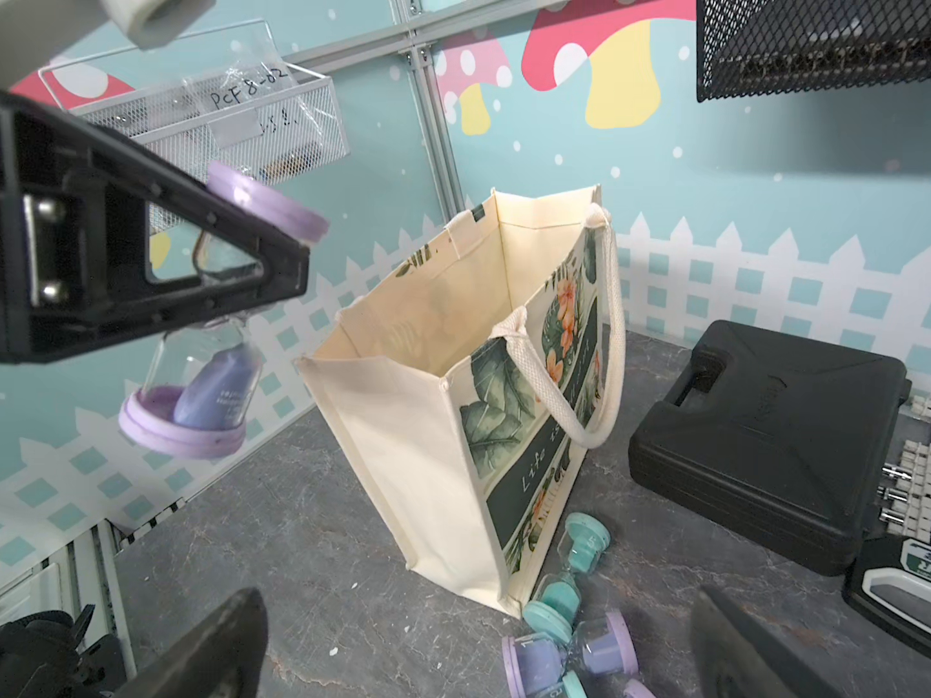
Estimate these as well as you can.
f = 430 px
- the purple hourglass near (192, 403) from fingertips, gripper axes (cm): left by 10.7, then up by 0.8, then forward by 7.5
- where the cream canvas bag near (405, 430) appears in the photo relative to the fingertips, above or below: above
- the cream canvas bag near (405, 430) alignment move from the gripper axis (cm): left by 5.4, then down by 8.0
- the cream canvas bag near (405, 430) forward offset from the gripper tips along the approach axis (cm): 19.4
